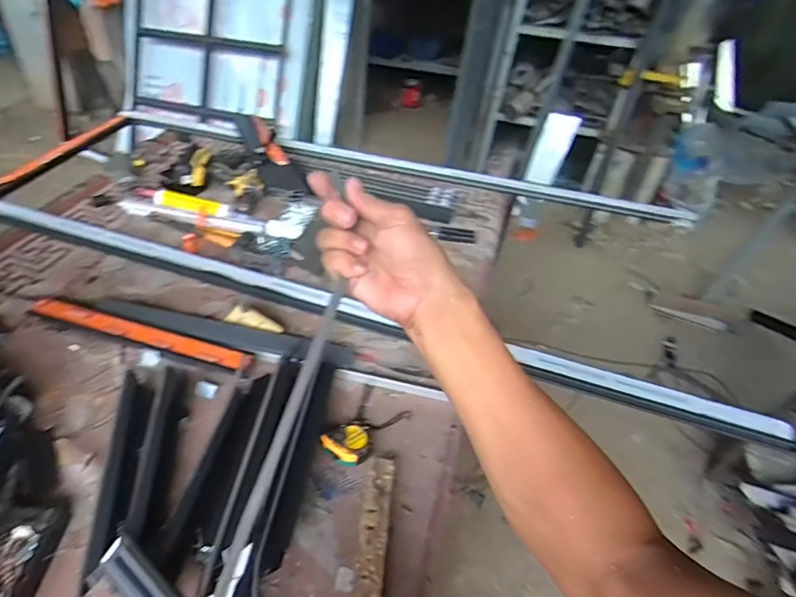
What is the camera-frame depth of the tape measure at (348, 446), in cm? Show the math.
Opposite edges: (320, 443), (371, 443)
Actual size across the view ≈ 8.7 cm
Size in the image = 371 - 320 = 51 px
Focal length ≈ 480 px
Distance = focal length * actual size / size in the image = 480 * 8.7 / 51 = 81.9 cm
